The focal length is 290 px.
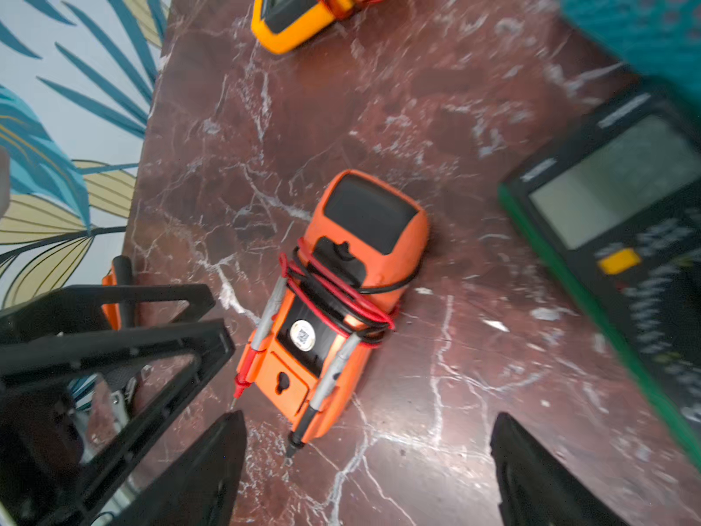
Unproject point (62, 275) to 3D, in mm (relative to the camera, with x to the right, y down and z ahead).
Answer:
(-405, 17, 435)

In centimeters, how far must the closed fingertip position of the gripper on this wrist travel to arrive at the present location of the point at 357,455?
15.4

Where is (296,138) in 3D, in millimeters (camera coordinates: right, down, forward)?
(-49, -108, 277)

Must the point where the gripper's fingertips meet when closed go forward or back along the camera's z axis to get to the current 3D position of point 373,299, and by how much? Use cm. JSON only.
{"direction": "forward", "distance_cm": 8.9}

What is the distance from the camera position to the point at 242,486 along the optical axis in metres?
0.279

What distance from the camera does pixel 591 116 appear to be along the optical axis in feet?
0.476

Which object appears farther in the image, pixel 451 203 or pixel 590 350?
pixel 451 203

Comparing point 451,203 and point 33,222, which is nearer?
point 451,203

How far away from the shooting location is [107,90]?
1.435 ft

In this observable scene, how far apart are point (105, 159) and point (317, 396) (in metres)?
0.480

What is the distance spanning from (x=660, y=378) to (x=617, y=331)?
0.076 ft

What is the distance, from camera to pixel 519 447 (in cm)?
7.7

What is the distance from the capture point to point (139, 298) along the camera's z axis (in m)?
0.196

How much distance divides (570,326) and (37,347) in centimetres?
23.2

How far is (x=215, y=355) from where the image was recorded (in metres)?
0.129

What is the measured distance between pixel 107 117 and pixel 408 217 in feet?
1.649

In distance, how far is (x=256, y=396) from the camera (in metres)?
0.278

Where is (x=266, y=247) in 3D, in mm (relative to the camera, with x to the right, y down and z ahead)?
(-79, -14, 286)

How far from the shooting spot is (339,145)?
0.828 ft

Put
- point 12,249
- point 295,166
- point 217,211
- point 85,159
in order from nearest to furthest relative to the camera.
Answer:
point 295,166
point 217,211
point 12,249
point 85,159

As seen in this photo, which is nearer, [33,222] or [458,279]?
[458,279]

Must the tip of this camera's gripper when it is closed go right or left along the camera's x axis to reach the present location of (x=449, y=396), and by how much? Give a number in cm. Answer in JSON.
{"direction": "right", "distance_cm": 6.1}

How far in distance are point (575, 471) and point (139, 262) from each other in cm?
47.2

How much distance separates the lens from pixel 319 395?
193 millimetres

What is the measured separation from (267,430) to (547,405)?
222 millimetres

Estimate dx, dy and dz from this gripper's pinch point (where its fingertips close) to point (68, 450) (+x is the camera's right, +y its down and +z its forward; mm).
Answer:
(-100, 10, 9)

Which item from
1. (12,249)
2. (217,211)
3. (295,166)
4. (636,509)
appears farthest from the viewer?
(12,249)
